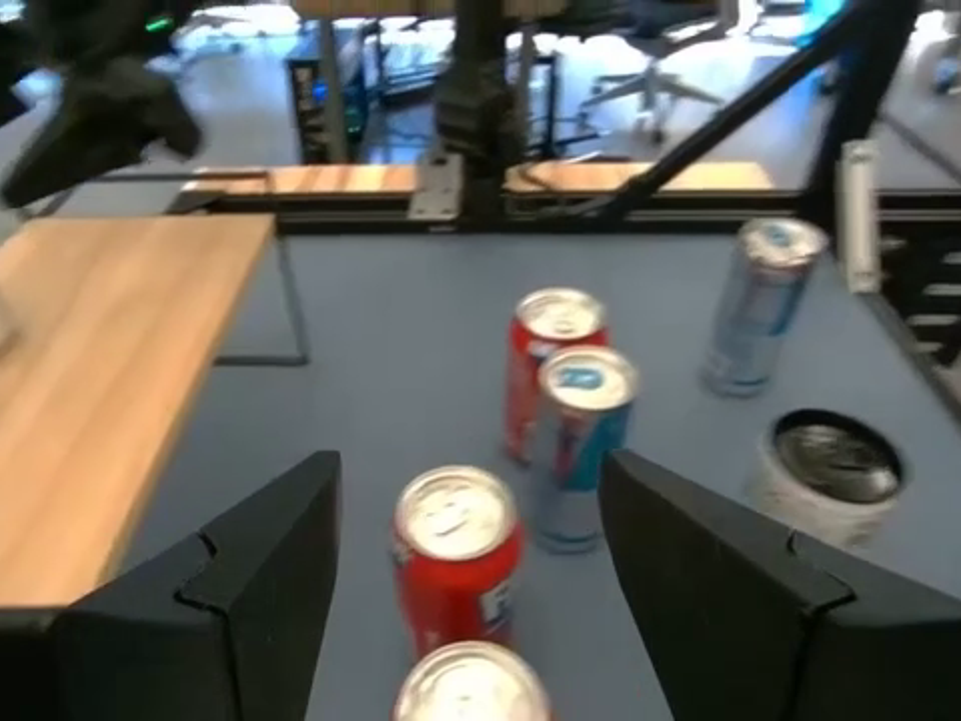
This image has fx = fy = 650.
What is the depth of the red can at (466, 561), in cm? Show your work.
True size ≈ 5.9 cm
Edge pixels: (395, 561), (519, 561)
Apparent size = 519 − 395 = 124 px
Distance from the camera = focal length × true size ÷ apparent size = 650 × 5.9 ÷ 124 = 30.9 cm
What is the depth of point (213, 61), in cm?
396.6
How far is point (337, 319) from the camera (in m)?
0.641
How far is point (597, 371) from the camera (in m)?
0.366
